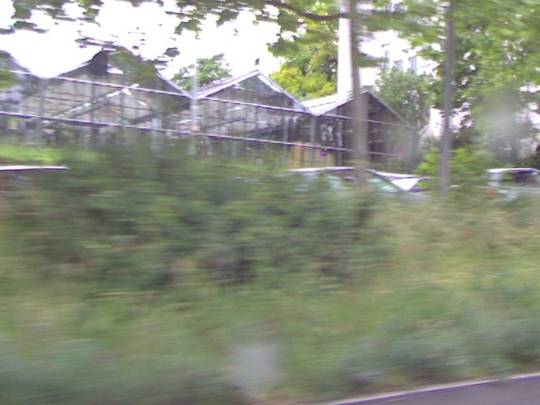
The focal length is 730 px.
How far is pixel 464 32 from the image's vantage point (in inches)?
411

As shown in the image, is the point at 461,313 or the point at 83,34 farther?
the point at 83,34

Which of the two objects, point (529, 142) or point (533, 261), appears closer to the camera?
point (533, 261)

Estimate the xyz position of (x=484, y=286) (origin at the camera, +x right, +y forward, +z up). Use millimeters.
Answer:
(2355, 8018, -890)

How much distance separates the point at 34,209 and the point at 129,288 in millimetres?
2008

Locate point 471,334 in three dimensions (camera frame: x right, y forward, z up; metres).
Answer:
(1.93, 6.99, -1.21)

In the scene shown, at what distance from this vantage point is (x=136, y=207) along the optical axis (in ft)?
22.5

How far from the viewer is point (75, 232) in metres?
6.78

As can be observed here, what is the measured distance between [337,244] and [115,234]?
2550 millimetres

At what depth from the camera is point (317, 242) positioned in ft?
25.6

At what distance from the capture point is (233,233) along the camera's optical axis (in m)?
7.25

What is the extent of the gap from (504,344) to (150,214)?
3571 mm

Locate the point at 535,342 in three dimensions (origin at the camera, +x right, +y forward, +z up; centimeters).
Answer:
(250, 689, -127)

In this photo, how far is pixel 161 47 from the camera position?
12.1 meters

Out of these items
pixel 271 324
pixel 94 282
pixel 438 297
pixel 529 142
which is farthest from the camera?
pixel 529 142

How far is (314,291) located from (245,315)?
0.70m

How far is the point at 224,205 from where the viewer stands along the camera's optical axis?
279 inches

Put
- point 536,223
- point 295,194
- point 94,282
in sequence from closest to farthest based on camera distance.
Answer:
point 94,282 < point 295,194 < point 536,223

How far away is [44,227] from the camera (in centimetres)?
755

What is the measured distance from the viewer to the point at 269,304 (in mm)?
7004

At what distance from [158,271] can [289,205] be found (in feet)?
5.49

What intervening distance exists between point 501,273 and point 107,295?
4383mm
